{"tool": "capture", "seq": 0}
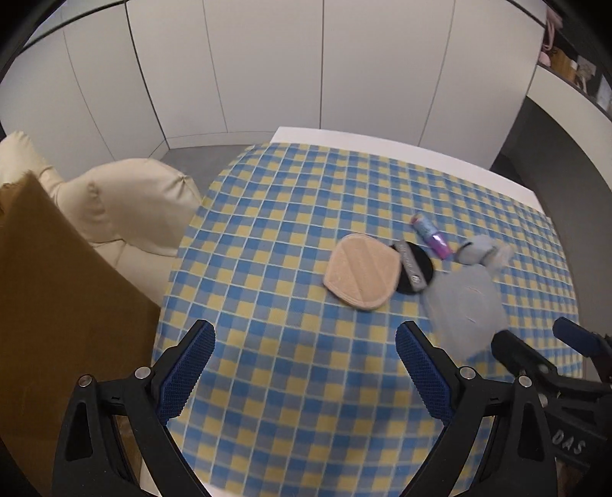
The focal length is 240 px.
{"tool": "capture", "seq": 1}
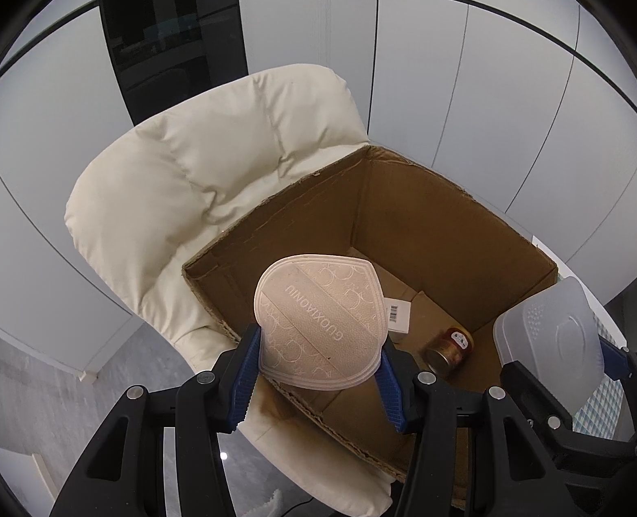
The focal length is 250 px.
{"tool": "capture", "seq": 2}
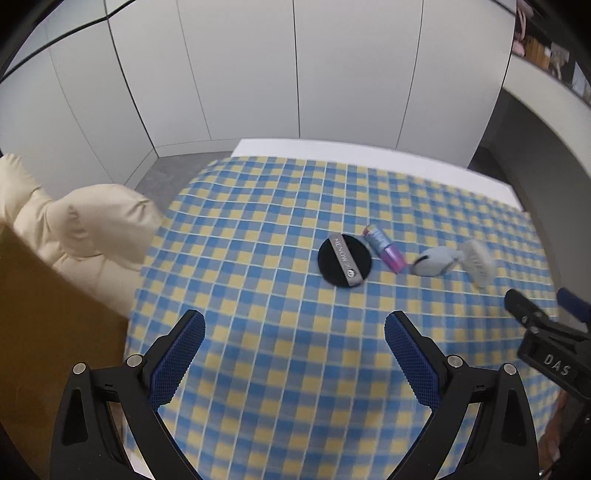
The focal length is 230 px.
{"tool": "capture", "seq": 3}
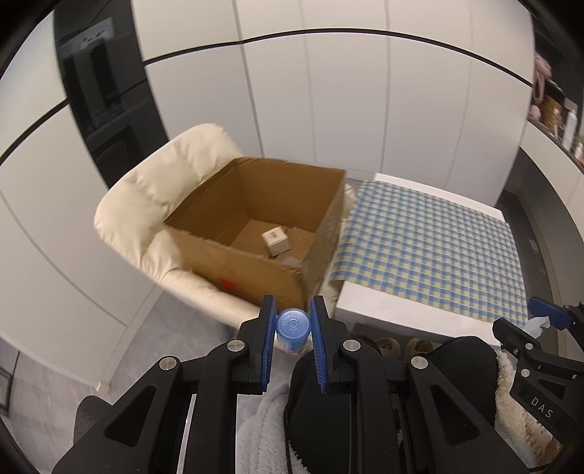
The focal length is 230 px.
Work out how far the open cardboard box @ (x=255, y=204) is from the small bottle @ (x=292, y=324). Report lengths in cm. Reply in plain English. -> distance from the open cardboard box @ (x=255, y=204) to the small bottle @ (x=292, y=324) is roughly 57.4 cm
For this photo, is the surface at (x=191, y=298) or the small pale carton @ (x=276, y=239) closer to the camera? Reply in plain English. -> From the camera's viewpoint, the closer of the surface at (x=191, y=298) and the small pale carton @ (x=276, y=239) is the surface at (x=191, y=298).
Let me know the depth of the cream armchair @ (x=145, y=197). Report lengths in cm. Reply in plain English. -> From the lens, the cream armchair @ (x=145, y=197) is about 48.6 cm away.
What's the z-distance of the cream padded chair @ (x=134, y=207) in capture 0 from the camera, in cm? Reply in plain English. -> Along the camera's viewing axis, the cream padded chair @ (x=134, y=207) in capture 0 is 22.8 cm out.
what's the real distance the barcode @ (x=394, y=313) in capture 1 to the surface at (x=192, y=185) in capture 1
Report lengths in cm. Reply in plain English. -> Measured point to point, the barcode @ (x=394, y=313) in capture 1 and the surface at (x=192, y=185) in capture 1 are 33.6 cm apart.
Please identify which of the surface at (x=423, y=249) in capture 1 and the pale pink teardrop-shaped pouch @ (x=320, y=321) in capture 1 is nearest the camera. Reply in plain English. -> Of the two, the surface at (x=423, y=249) in capture 1 and the pale pink teardrop-shaped pouch @ (x=320, y=321) in capture 1, the one nearest the camera is the pale pink teardrop-shaped pouch @ (x=320, y=321) in capture 1.
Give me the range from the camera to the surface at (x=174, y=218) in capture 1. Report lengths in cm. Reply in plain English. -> As far as I can tell, the surface at (x=174, y=218) in capture 1 is 27.3 cm from the camera.
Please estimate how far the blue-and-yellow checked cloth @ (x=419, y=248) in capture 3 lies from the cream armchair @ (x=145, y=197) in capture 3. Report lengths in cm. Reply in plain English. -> The direct distance between the blue-and-yellow checked cloth @ (x=419, y=248) in capture 3 and the cream armchair @ (x=145, y=197) in capture 3 works out to 72.4 cm.
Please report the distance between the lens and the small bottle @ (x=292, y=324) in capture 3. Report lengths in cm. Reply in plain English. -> The small bottle @ (x=292, y=324) in capture 3 sits 10.9 cm from the camera.
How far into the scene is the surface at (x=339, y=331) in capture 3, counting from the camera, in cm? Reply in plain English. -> Looking through the camera, the surface at (x=339, y=331) in capture 3 is about 8.7 cm away.
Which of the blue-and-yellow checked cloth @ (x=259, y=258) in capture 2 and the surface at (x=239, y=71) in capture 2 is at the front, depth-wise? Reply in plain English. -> Checking the blue-and-yellow checked cloth @ (x=259, y=258) in capture 2 against the surface at (x=239, y=71) in capture 2, the one with less depth is the blue-and-yellow checked cloth @ (x=259, y=258) in capture 2.
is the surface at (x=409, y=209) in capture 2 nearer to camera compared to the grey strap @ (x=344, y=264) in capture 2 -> No.
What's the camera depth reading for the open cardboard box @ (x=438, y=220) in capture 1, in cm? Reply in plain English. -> From the lens, the open cardboard box @ (x=438, y=220) in capture 1 is about 30.4 cm away.
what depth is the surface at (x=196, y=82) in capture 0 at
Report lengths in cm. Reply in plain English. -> Measured from the camera, the surface at (x=196, y=82) in capture 0 is 77.6 cm away.
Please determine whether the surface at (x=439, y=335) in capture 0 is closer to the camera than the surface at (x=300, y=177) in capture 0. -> Yes.
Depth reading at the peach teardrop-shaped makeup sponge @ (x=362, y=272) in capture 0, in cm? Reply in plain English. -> The peach teardrop-shaped makeup sponge @ (x=362, y=272) in capture 0 lies at roughly 19.5 cm from the camera.
